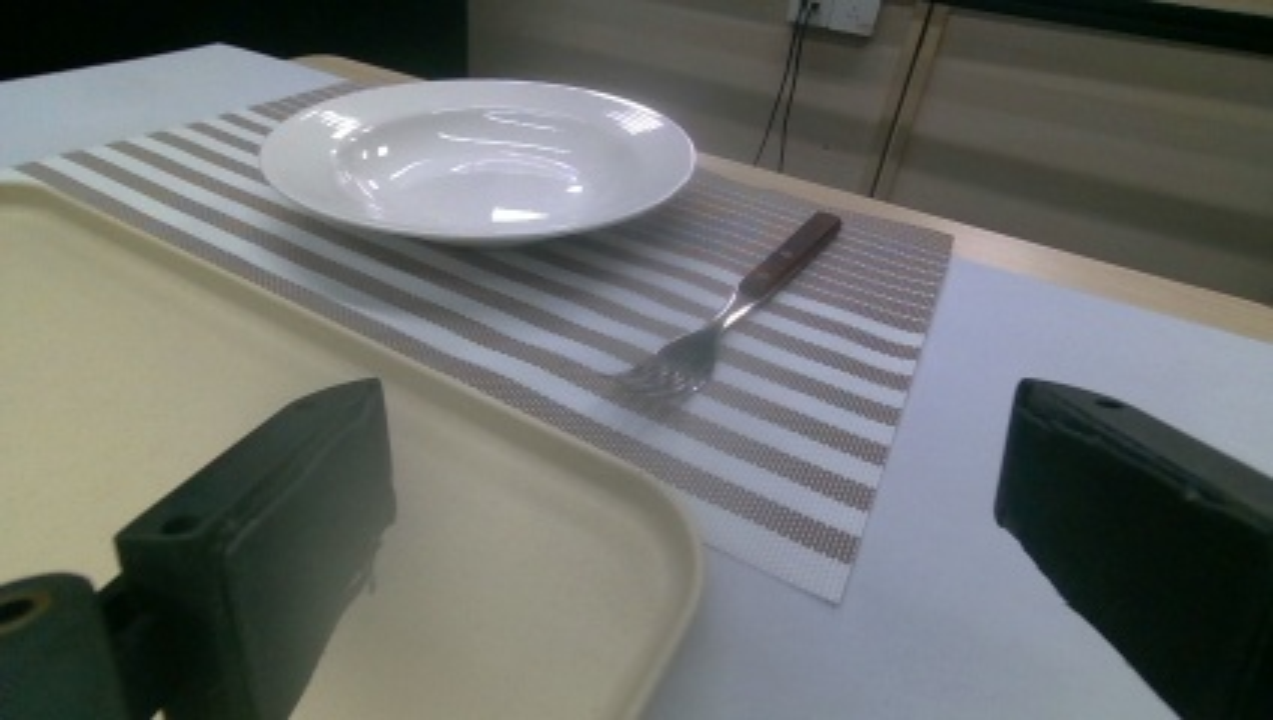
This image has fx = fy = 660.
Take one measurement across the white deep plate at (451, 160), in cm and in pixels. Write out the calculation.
True span: about 20.0 cm
Edges: (262, 163), (692, 163)
Span in pixels = 692 - 262 = 430 px
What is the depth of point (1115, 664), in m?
0.168
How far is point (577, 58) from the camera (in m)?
1.576
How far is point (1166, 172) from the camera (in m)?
1.201
